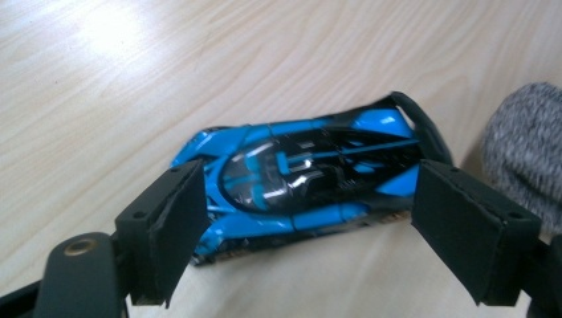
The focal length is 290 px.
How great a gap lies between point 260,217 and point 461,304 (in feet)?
0.378

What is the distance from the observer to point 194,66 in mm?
207

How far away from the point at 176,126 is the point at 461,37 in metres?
0.247

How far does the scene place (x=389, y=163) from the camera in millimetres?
151

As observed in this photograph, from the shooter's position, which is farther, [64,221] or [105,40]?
[105,40]

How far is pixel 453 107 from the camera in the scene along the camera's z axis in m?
0.210

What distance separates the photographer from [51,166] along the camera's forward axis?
0.539 feet

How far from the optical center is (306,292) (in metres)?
0.146

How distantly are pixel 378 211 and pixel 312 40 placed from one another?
150 mm

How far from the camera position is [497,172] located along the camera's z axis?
0.150 metres

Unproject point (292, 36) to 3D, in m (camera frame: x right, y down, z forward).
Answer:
(0.009, -0.098, 0.230)

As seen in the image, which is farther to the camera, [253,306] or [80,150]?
[80,150]

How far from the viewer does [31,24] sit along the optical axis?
0.693ft

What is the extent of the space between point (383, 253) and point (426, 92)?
0.422 feet

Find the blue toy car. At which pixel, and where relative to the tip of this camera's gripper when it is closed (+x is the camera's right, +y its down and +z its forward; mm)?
(301,175), offset (1, 1, 31)

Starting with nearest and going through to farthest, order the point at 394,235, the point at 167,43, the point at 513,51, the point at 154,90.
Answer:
1. the point at 394,235
2. the point at 154,90
3. the point at 167,43
4. the point at 513,51

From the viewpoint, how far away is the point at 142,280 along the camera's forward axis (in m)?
0.065

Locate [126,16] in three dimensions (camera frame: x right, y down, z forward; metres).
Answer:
(-0.122, -0.112, 0.224)
